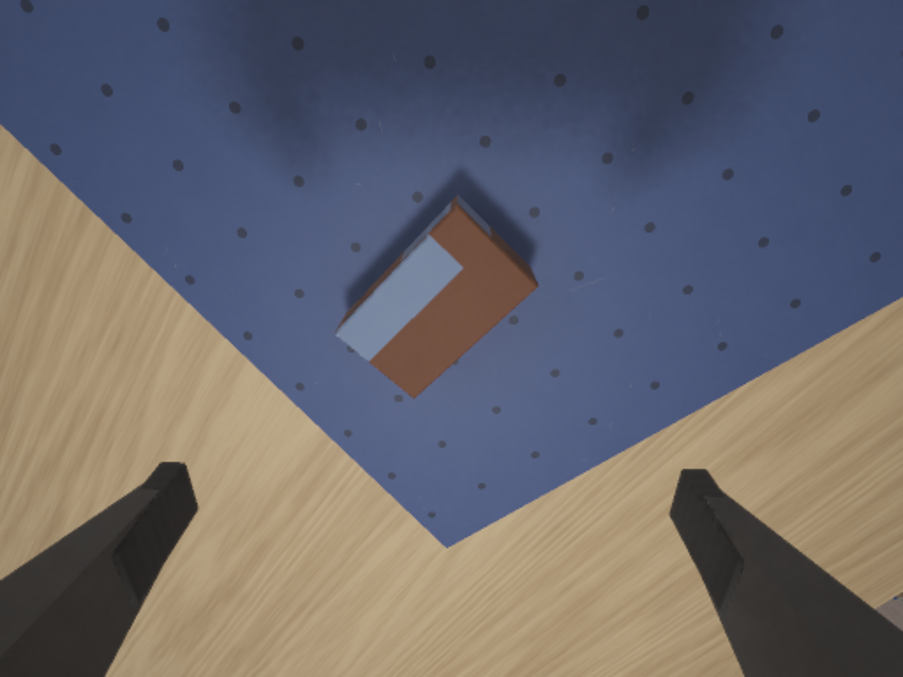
<question>Sideways move to line up with the spot at pixel (378, 4), please.
a) right: 2 cm b) left: 2 cm</question>
<answer>b</answer>
<question>what in-plane offset gets the end effector aligned with the spot at pixel (577, 134) in the wrist cam view
a) left: 5 cm / up: 6 cm b) right: 5 cm / down: 6 cm c) right: 5 cm / up: 6 cm d) left: 5 cm / down: 6 cm</question>
<answer>c</answer>
<question>to reach the spot at pixel (660, 200) do the jaws go right?
a) Yes b) No</question>
<answer>a</answer>
<question>Going 17 cm along the direction the fingers point: short of the spot at pixel (577, 134) still?
a) Yes b) No</question>
<answer>b</answer>
